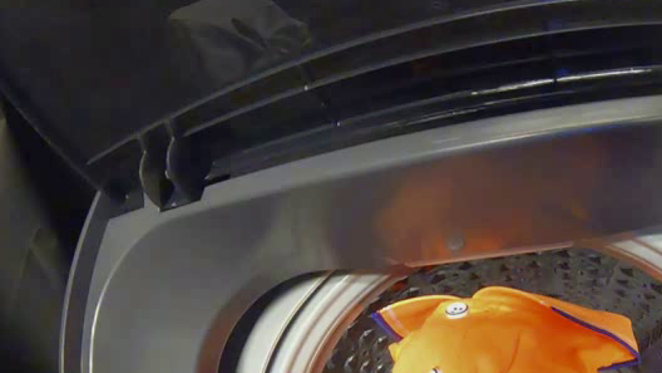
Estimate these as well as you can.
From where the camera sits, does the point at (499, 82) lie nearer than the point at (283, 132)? Yes.
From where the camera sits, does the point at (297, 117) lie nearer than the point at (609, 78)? No.
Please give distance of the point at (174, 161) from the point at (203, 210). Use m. 0.027
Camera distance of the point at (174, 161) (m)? 0.167
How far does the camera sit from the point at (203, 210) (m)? 0.170
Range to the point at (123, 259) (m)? 0.178
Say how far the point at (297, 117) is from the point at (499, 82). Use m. 0.076
